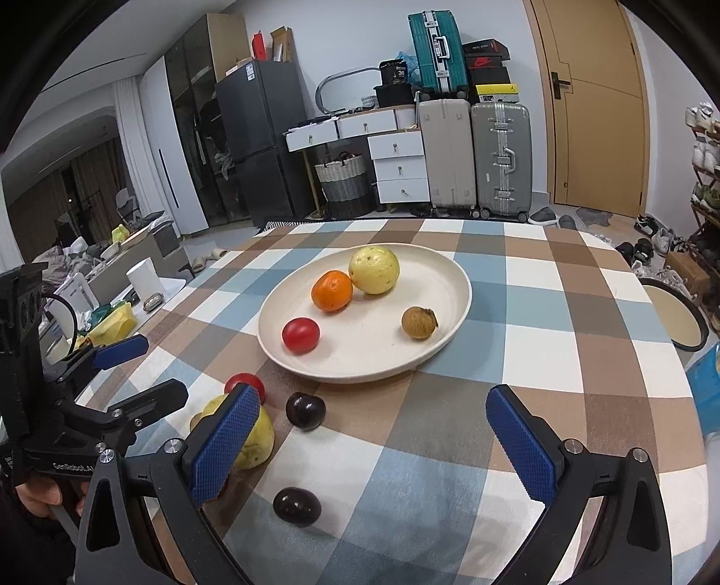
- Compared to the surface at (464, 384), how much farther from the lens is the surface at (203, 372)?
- 5.6 cm
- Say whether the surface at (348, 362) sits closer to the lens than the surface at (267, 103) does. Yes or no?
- Yes
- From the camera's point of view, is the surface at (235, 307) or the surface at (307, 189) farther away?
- The surface at (307, 189)
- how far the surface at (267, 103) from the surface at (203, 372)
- 224.4 cm
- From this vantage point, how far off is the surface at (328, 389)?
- 21.1 cm
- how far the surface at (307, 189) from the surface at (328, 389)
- 233.0 cm
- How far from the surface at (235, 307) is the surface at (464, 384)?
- 29.8 cm
